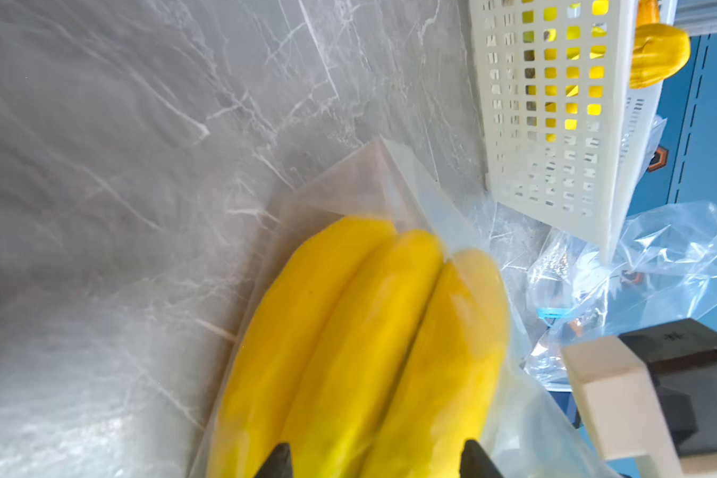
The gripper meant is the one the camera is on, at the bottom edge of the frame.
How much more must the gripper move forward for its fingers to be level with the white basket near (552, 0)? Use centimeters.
18.3 cm or so.
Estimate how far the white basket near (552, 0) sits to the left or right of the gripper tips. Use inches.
Roughly 3.9 in to the right.
